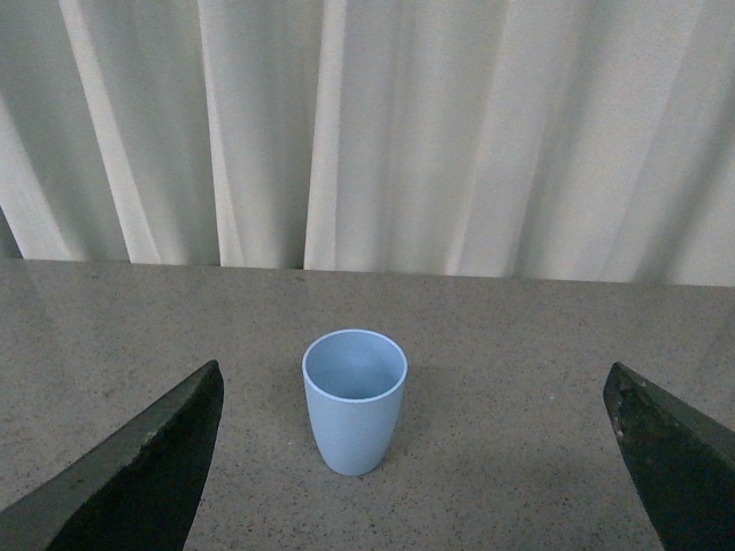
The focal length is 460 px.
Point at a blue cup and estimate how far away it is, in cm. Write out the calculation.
Pixel: (356, 367)
Opposite edges: (354, 330), (354, 474)
Span in pixels = 474 − 330 = 144 px
Physical span ≈ 11.9 cm
Distance = focal length × physical span / span in pixels = 460 × 11.9 / 144 = 38.0 cm
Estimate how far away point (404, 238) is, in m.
0.67
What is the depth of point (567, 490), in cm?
37.8
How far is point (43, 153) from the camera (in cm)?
59.9
